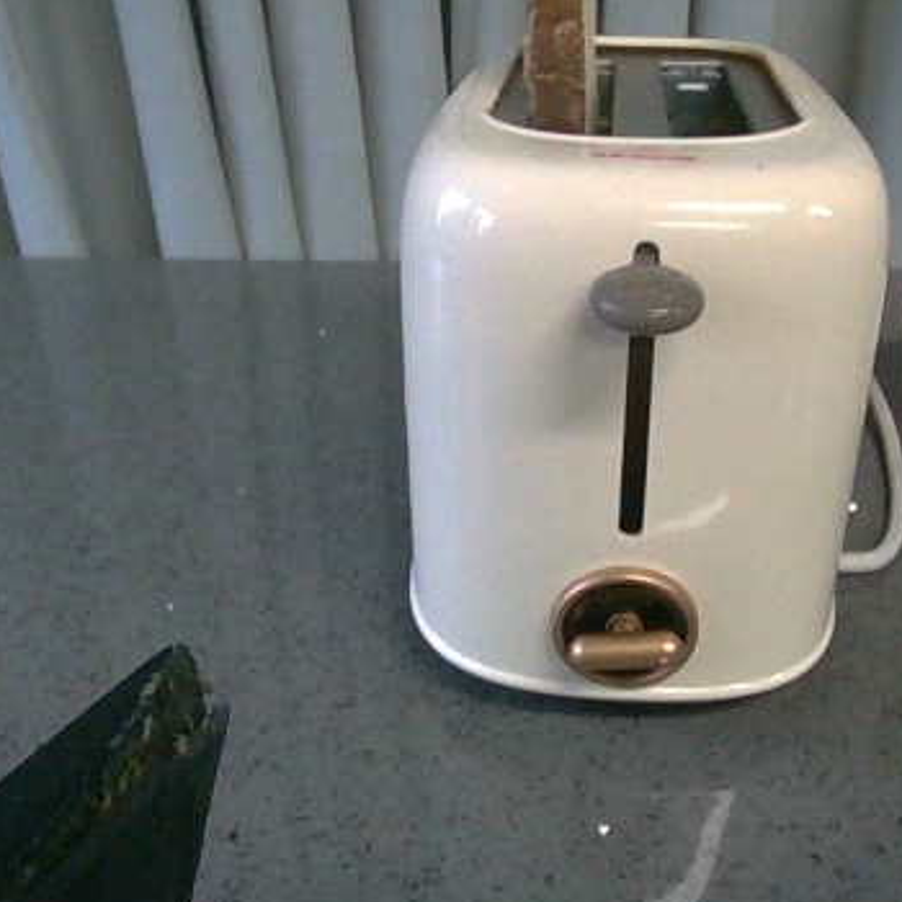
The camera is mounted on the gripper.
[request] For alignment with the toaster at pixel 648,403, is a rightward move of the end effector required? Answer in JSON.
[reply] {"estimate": true}
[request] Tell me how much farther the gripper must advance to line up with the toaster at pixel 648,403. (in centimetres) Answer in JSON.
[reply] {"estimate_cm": 13.9}
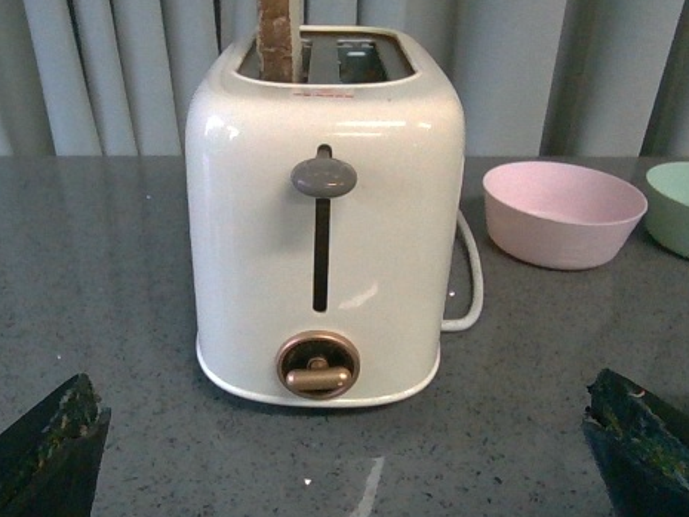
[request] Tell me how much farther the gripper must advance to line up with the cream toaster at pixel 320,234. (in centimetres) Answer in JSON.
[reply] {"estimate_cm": 13.8}
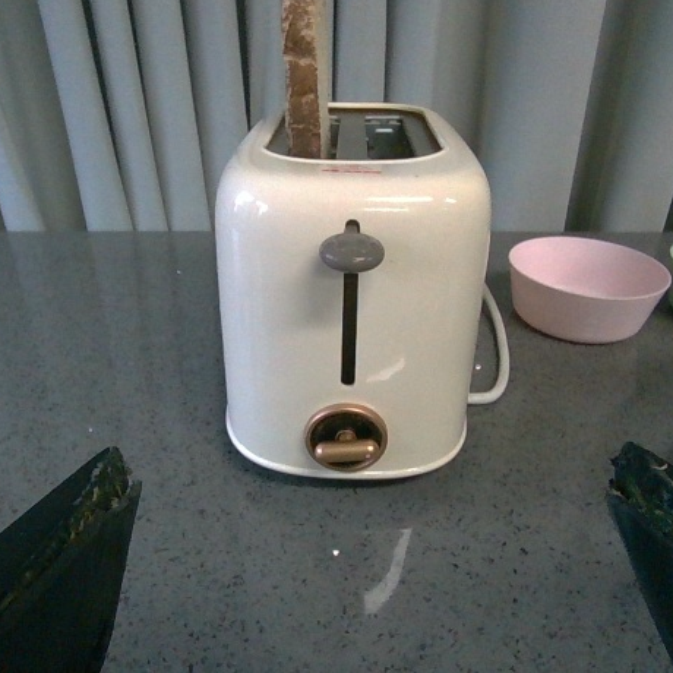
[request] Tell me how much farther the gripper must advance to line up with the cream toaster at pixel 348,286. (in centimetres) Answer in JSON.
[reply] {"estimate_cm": 13.8}
